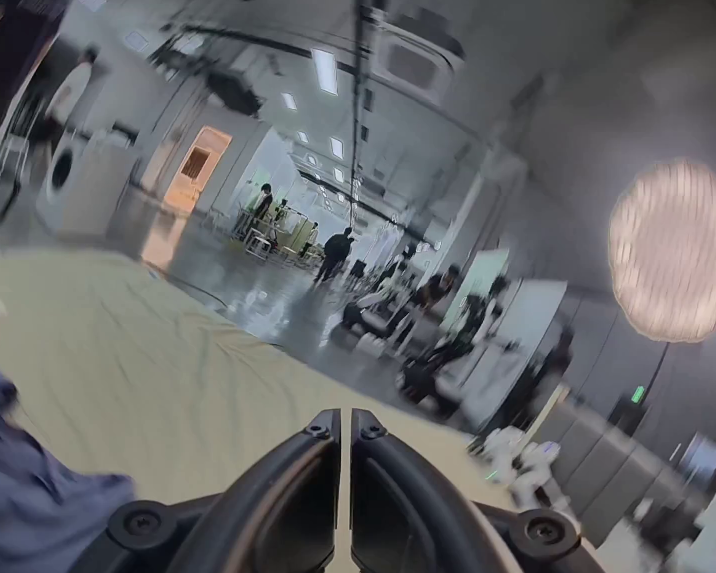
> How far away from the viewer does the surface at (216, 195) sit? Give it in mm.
6050 millimetres
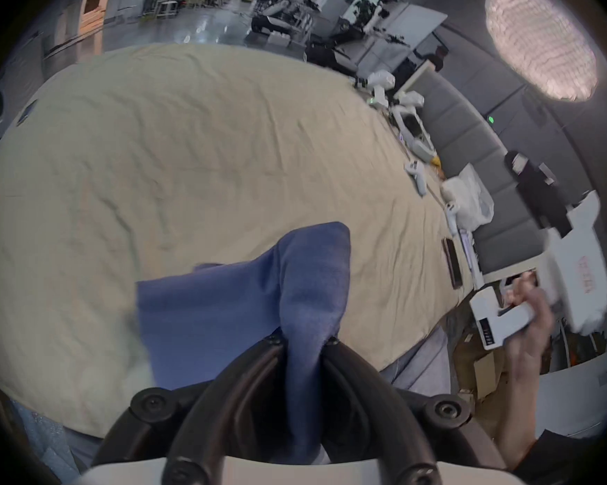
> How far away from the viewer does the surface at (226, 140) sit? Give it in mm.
299 millimetres
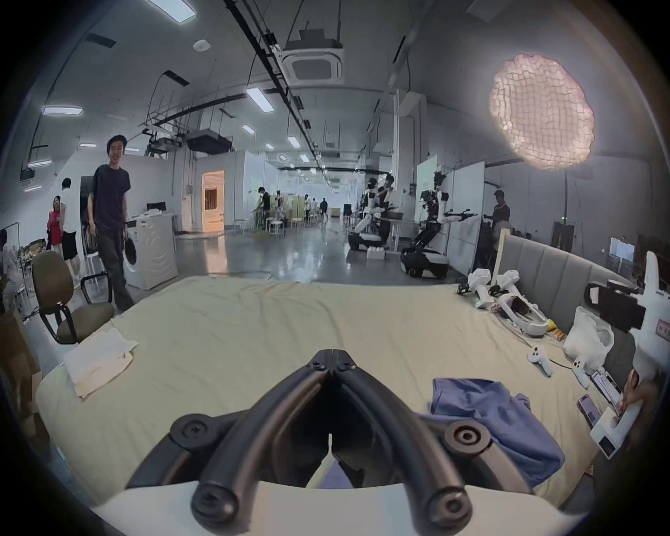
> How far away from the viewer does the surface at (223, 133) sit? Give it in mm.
5054 millimetres
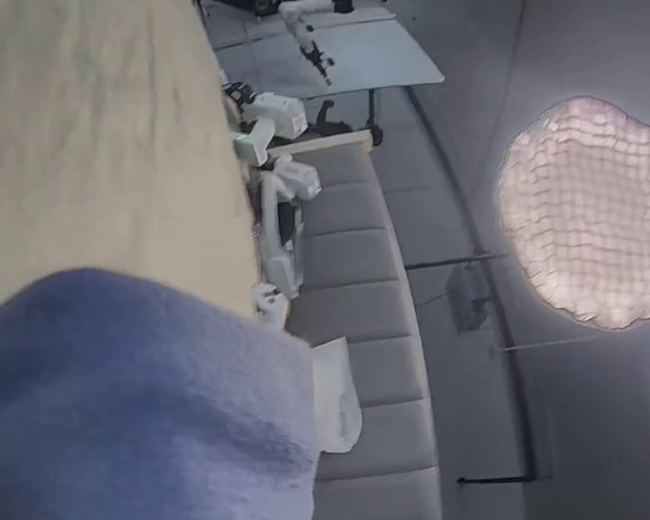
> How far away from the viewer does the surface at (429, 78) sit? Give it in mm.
2974 millimetres
